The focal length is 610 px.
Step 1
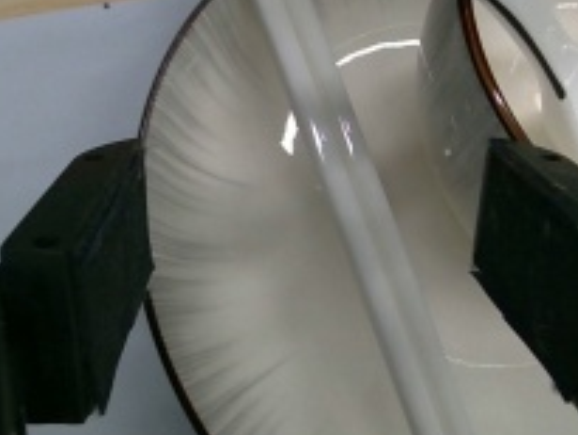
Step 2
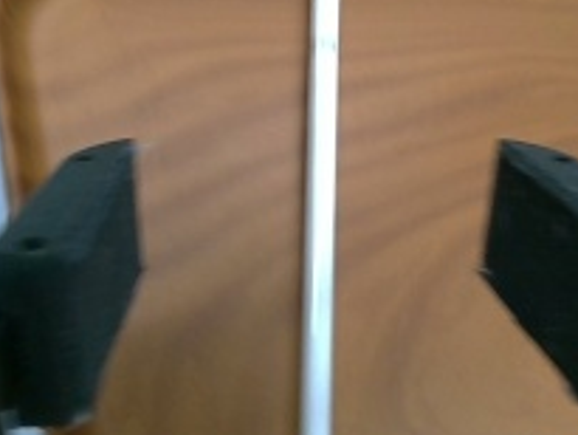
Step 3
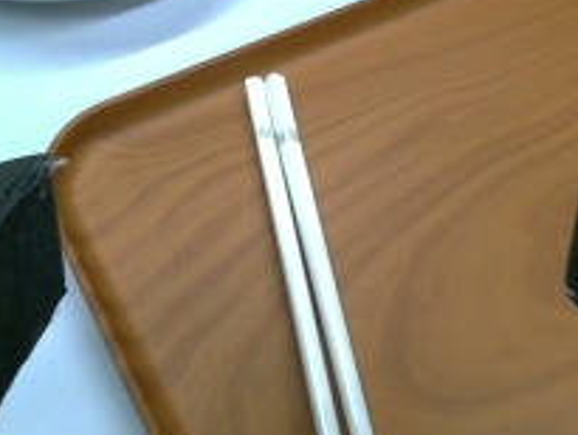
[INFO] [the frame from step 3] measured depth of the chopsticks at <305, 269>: 20 centimeters
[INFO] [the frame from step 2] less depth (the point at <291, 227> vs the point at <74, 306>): The point at <74, 306>
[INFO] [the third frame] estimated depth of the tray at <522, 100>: 24 centimeters
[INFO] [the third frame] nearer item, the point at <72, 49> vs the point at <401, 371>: The point at <401, 371>
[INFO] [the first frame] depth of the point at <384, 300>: 15 centimeters
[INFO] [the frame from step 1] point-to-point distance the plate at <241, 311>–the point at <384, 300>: 3 centimeters
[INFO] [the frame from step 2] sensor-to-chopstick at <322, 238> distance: 15 centimeters
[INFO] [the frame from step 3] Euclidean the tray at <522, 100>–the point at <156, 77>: 15 centimeters
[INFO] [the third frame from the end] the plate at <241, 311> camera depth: 15 centimeters
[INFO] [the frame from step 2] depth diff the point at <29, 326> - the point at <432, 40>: -11 centimeters
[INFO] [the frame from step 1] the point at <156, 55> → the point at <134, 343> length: 8 centimeters
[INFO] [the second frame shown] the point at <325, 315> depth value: 14 centimeters
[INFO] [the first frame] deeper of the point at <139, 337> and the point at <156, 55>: The point at <156, 55>
